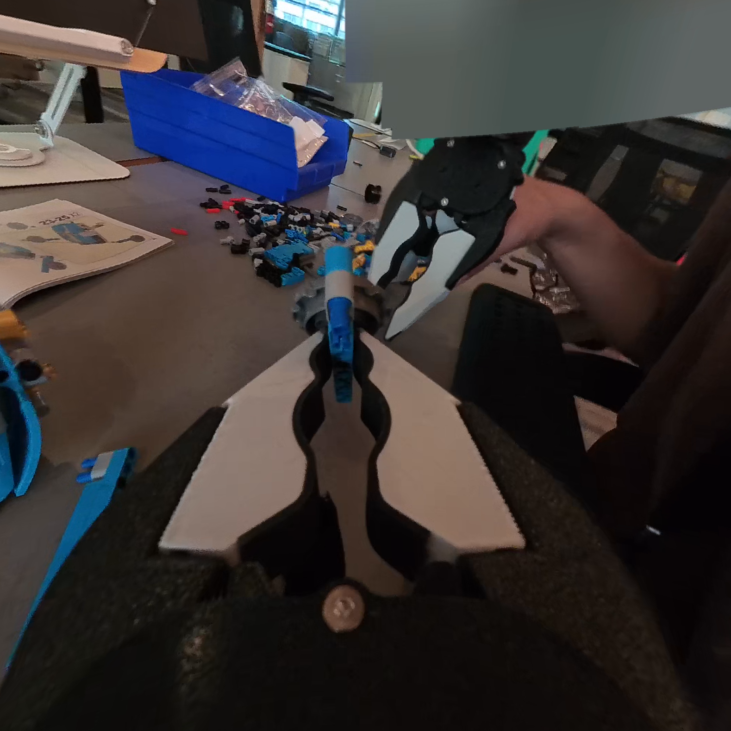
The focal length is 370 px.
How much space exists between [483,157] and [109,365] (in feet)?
0.96

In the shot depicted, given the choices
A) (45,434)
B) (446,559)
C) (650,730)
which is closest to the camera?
(650,730)

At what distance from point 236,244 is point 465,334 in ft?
0.88

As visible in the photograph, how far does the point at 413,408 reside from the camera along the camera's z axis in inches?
3.69

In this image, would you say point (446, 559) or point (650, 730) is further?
point (446, 559)

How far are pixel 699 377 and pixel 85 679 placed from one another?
324 millimetres

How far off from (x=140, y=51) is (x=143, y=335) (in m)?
0.37

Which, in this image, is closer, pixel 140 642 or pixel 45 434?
pixel 140 642

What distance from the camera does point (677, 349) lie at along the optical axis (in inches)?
11.06

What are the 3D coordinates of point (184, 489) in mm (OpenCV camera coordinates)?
(-35, 24, 71)

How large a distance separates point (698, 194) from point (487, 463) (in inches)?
57.26

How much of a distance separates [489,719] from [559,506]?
0.128 feet

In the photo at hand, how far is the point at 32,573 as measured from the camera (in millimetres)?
142

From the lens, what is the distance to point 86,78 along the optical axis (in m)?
1.81

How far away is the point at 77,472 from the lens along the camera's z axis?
0.18m

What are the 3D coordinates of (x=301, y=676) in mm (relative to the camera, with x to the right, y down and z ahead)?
(-8, 38, 45)

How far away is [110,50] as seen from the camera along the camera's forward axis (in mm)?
363

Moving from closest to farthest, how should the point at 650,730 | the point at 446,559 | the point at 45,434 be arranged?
the point at 650,730
the point at 446,559
the point at 45,434

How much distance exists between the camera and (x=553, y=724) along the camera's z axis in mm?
43

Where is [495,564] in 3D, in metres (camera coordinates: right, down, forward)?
(0.021, 0.033, 0.062)

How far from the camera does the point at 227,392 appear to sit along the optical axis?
0.801 feet

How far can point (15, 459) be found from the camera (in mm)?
153
